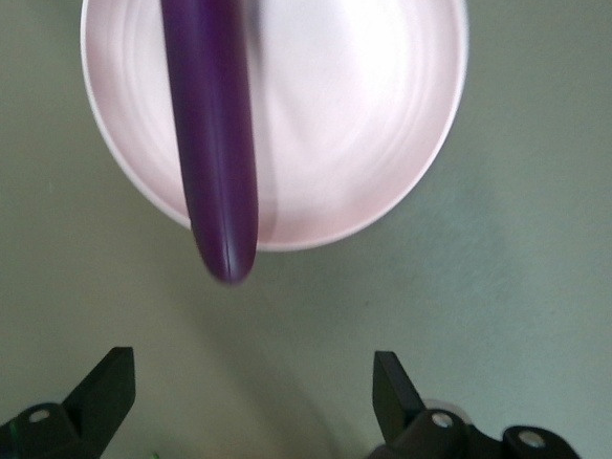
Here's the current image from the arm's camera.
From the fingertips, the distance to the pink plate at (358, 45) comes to 17 centimeters.
